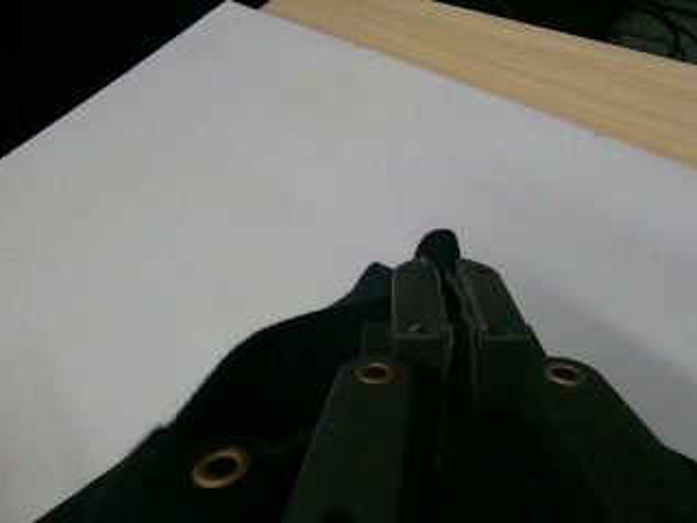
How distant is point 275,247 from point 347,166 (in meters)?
0.066

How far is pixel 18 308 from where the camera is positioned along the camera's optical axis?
1.024ft

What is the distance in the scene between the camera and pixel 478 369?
7.7 centimetres

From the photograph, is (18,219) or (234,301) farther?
(18,219)

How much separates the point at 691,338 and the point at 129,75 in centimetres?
48.9

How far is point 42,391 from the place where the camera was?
0.263 metres

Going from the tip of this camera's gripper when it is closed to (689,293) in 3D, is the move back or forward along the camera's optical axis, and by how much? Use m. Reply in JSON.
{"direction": "forward", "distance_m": 0.065}

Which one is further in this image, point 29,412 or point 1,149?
point 1,149

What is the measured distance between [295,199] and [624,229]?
0.580ft

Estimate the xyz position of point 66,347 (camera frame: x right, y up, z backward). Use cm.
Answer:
(-15.5, -4.8, -27.7)

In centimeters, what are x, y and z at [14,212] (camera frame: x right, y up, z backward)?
(-25.1, 3.7, -38.1)

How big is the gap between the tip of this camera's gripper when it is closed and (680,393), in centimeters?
11.7

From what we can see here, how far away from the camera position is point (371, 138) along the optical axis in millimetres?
294

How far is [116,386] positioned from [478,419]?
22.2 centimetres

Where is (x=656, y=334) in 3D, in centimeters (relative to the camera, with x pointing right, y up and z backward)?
(11.9, -2.8, -17.2)

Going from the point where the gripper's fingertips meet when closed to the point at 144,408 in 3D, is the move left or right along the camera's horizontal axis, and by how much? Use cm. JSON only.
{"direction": "left", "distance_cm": 11.6}

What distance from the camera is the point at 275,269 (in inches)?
10.15

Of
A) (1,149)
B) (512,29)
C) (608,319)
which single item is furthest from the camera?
(1,149)

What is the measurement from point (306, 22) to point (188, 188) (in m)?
0.232

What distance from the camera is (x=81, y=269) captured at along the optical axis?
31.4 cm

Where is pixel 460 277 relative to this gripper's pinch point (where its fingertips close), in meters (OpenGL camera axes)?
(0.005, 0.003, 0.007)

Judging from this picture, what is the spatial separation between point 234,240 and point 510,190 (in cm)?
15.7

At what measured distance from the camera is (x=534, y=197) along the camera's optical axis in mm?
227

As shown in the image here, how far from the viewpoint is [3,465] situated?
0.243m

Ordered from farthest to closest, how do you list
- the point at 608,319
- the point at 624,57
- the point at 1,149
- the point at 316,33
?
the point at 1,149 > the point at 316,33 > the point at 624,57 > the point at 608,319

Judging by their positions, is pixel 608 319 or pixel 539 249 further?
pixel 539 249

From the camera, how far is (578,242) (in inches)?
8.07
